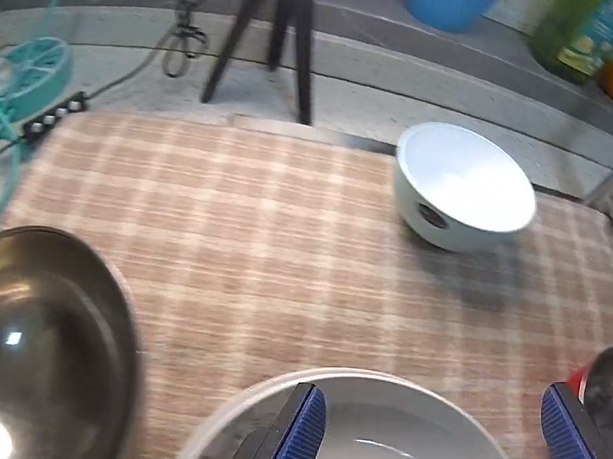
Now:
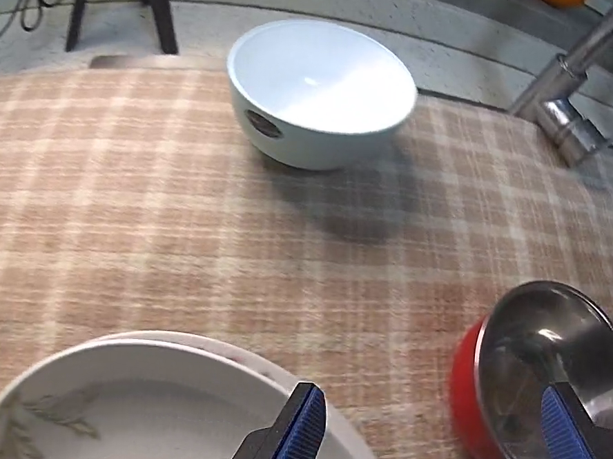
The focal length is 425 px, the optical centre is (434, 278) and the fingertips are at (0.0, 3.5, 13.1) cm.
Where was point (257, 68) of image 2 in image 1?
[420, 165]
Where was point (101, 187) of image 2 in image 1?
[274, 243]
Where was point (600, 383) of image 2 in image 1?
out of view
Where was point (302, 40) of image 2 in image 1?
[444, 141]
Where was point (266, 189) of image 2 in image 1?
[415, 262]
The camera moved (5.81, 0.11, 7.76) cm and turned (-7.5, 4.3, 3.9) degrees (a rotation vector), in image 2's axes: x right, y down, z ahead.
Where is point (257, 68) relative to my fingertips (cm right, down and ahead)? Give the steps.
In image 1: (420, 165)
Lens distortion: too large to triangulate
Depth by eye ~ 20.8 cm
Right of the camera ~ -10.2 cm
Down from the camera ~ -12.2 cm
Offset = (right, down, depth) - fingertips = (-10.2, -12.2, 20.8) - (0.0, 3.5, 13.1) = (-10.2, -15.7, 7.7) cm
Between the fingers? no
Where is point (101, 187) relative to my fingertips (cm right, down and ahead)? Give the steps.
In image 1: (274, 243)
Lens distortion: too large to triangulate
Depth by eye ~ 18.1 cm
Right of the camera ~ -18.9 cm
Down from the camera ~ -5.2 cm
Offset = (right, down, depth) - fingertips = (-18.9, -5.2, 18.1) - (0.0, 3.5, 13.1) = (-18.9, -8.7, 5.0) cm
Between the fingers? no
